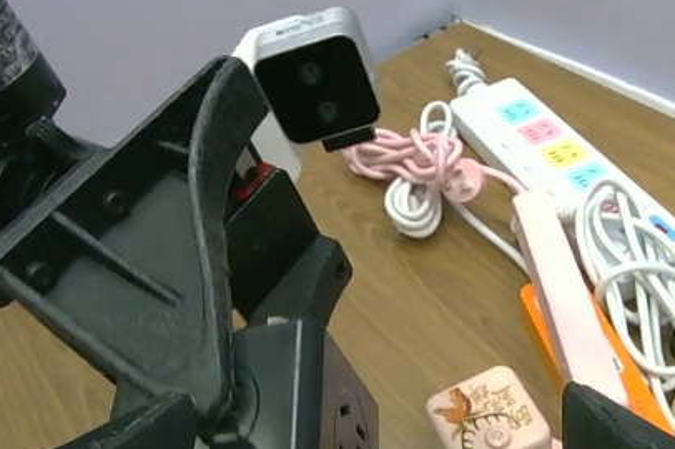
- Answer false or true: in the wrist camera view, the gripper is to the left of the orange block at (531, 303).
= true
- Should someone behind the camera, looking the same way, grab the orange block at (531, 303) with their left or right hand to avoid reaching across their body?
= right
